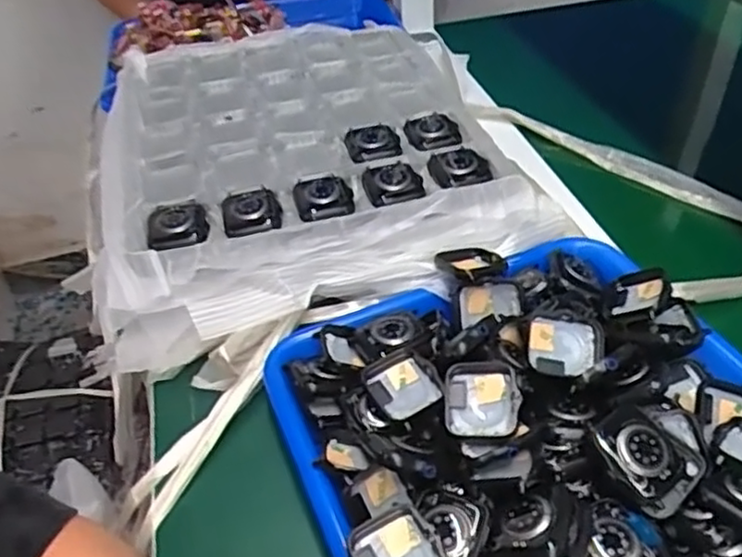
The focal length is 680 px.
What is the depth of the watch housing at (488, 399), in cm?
35.4
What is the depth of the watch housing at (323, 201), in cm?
46.9
